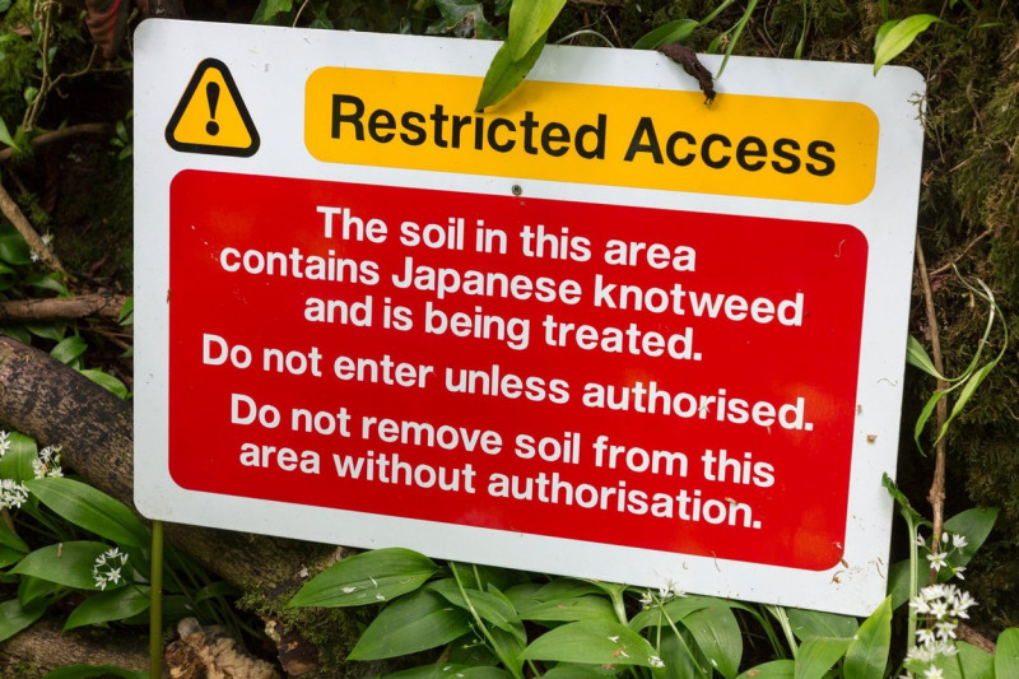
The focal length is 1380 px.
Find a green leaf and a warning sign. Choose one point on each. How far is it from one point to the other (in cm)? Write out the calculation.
Green leaf: pixel (367, 578), depth ≈ 106.7 cm
Warning sign: pixel (524, 307), depth ≈ 104.8 cm
Offset across the image ≈ 24.1 cm
Depth offset = 106.7 - 104.8 = 1.9 cm
Straight-line distance = √(offset across the image² + depth offset²) = √(24.1² + 1.9²) = 24.2 cm
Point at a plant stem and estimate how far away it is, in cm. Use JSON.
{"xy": [941, 412], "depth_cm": 102.5}
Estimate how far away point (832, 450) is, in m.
1.014
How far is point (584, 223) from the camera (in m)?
1.028
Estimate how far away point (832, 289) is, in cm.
99.9
